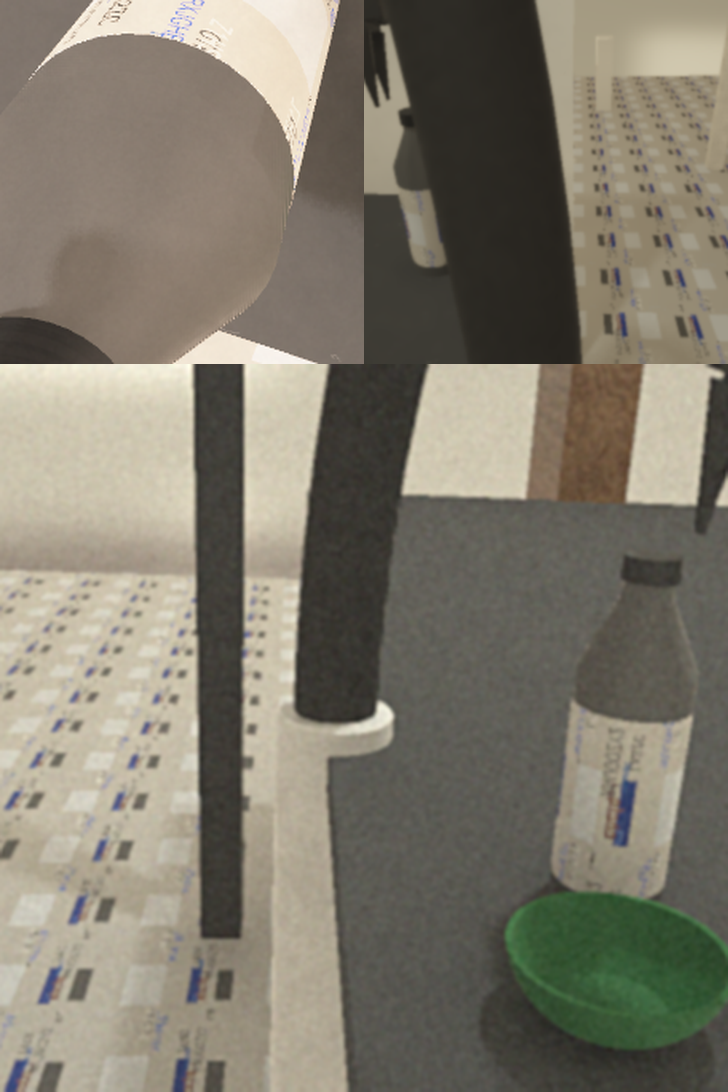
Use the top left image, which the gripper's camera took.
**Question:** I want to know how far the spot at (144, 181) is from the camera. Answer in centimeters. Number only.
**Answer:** 16.1

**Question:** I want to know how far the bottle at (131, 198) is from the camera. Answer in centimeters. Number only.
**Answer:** 15.9

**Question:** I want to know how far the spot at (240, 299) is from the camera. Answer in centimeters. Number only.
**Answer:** 17.9

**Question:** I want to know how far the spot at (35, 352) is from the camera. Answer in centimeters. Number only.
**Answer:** 13.7

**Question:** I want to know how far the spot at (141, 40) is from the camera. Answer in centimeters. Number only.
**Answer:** 18.5

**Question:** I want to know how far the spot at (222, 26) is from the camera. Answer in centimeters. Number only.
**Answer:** 19.6

